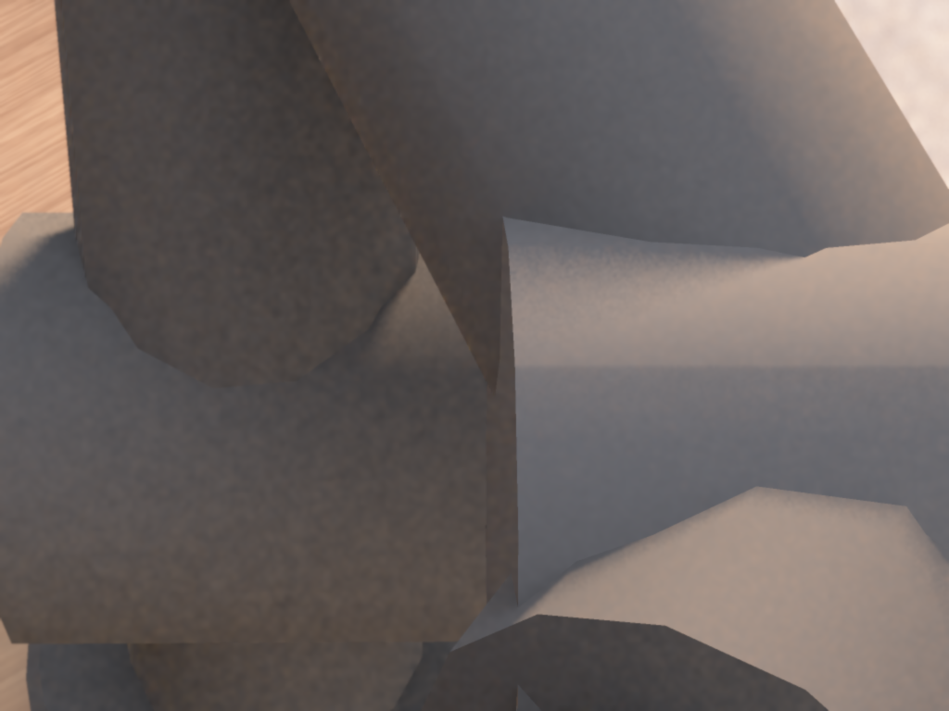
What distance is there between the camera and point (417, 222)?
307 mm

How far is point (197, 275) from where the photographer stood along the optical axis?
0.397m

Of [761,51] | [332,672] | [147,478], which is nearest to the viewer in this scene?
[761,51]

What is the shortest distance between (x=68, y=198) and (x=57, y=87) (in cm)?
6.9

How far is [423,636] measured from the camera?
0.441 meters

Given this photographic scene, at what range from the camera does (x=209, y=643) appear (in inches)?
18.05

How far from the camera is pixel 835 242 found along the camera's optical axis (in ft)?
0.883

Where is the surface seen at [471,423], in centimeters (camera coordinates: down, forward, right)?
(1.5, 41.0, -0.1)

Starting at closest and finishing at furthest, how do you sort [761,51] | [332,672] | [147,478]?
[761,51] < [147,478] < [332,672]

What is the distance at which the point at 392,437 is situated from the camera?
1.343ft

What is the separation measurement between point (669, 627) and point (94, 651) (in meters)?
0.319

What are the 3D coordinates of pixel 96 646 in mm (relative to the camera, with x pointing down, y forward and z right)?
(80, 514, -103)

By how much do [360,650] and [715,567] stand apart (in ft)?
0.824

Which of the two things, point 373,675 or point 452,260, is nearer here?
point 452,260

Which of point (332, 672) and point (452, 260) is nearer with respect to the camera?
point (452, 260)

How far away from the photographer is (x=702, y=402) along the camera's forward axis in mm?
249

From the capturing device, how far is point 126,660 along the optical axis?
51.1 cm

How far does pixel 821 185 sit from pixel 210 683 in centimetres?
25.3

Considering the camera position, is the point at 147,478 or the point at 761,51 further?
the point at 147,478

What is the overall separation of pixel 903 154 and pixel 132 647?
0.286 metres

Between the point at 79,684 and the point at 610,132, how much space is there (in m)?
0.289

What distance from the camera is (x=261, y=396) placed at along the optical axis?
40.9 cm

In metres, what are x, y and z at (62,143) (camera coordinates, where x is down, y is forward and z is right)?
(-0.082, 0.725, -0.159)
